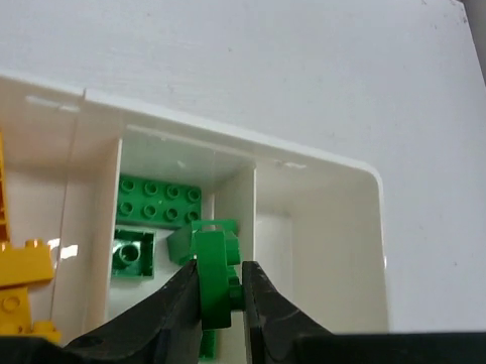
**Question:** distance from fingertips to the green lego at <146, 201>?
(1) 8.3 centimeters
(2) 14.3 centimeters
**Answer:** 2

